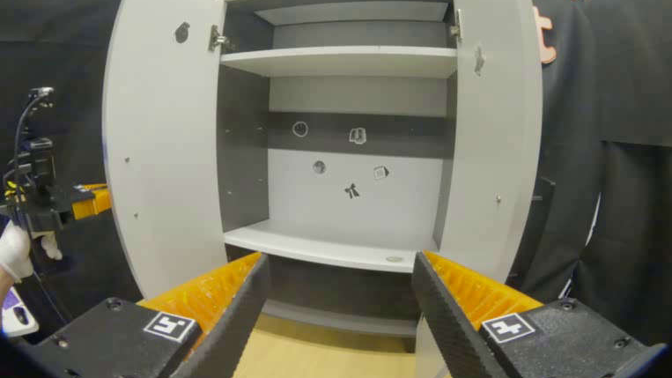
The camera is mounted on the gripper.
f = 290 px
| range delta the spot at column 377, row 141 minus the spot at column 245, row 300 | 667 millimeters |
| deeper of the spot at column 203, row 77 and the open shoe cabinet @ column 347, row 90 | the open shoe cabinet @ column 347, row 90 |
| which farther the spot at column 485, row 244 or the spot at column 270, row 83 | the spot at column 270, row 83 |
